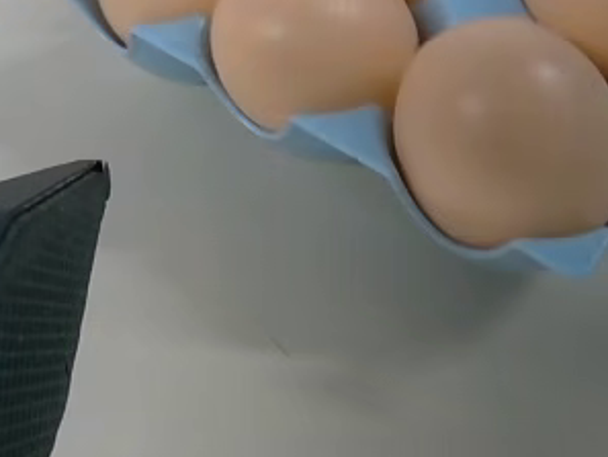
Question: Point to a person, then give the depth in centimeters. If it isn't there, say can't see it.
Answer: can't see it

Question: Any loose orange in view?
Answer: no

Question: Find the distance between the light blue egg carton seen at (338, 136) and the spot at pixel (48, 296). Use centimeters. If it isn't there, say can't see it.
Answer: 7.3 cm

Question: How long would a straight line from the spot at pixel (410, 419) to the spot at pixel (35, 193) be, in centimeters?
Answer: 8.0 cm

